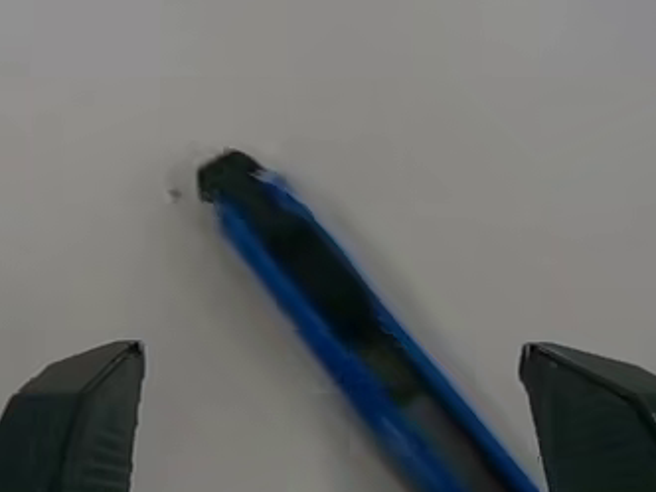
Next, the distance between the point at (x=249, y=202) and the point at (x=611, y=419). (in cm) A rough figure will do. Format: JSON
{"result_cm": 8}
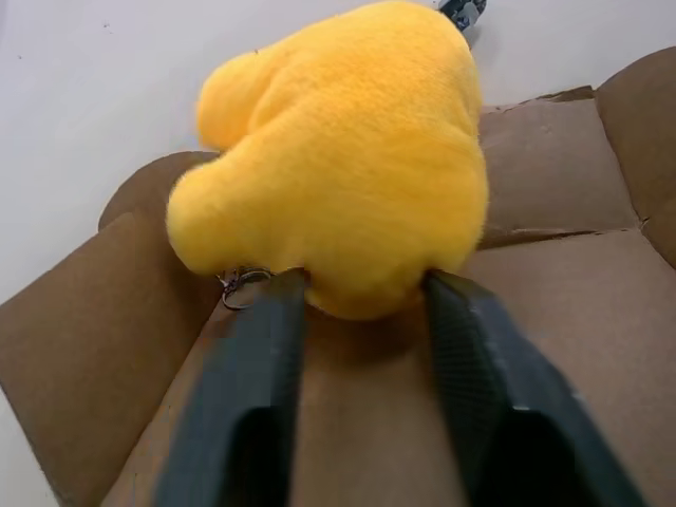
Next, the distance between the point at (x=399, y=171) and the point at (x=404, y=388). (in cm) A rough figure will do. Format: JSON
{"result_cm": 5}
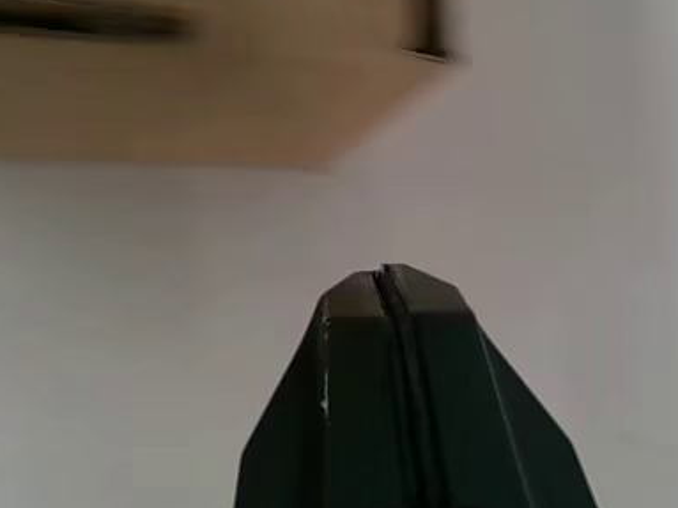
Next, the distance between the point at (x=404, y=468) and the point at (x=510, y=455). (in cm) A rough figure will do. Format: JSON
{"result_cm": 1}
